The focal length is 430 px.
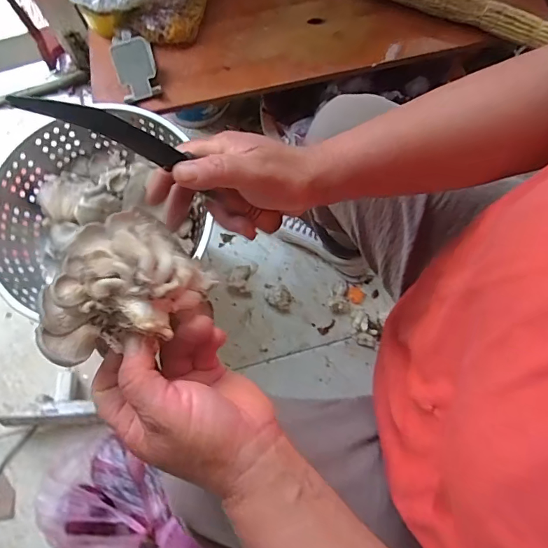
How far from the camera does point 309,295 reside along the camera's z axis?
875 mm

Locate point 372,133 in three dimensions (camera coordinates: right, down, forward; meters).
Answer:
(0.075, -0.111, 0.331)

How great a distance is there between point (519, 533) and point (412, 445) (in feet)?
0.444

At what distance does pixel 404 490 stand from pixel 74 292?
0.281 meters

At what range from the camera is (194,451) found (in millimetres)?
250

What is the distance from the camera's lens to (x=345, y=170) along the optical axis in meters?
0.321

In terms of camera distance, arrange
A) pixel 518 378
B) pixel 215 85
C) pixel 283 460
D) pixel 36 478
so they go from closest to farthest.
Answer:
pixel 518 378, pixel 283 460, pixel 215 85, pixel 36 478

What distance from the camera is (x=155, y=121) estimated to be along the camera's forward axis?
2.022ft

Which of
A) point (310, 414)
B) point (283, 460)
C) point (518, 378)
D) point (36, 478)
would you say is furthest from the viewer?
point (36, 478)

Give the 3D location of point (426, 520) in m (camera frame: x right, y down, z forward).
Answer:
(0.101, 0.165, 0.317)

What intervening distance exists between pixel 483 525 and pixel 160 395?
0.183m

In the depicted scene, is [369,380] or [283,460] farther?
[369,380]

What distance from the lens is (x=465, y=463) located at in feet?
0.840

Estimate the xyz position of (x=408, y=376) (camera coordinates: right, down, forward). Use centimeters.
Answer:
(11.2, 8.5, 38.5)

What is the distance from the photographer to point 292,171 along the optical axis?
1.014 ft

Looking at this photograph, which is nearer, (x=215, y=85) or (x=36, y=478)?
(x=215, y=85)

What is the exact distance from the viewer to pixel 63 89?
1007 mm

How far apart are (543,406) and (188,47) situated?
73.4 centimetres

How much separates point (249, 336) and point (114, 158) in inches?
16.54

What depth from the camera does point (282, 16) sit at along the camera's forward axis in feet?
2.357

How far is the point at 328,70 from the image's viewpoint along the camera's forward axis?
72.1 cm

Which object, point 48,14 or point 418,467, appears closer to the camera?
point 418,467

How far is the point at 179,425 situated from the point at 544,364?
0.194 metres
